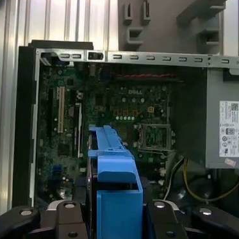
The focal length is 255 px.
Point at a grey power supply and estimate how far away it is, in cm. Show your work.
Pixel: (232, 120)
Edge pixels: (217, 168), (219, 69)
Span in the image = √((219 - 217)² + (168 - 69)²) = 99 px
True span ≈ 13.8 cm
Distance from the camera = focal length · true span / span in the image = 255 · 13.8 / 99 = 35.5 cm
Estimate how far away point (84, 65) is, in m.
0.47
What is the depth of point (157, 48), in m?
0.51
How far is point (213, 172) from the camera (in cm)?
50.0
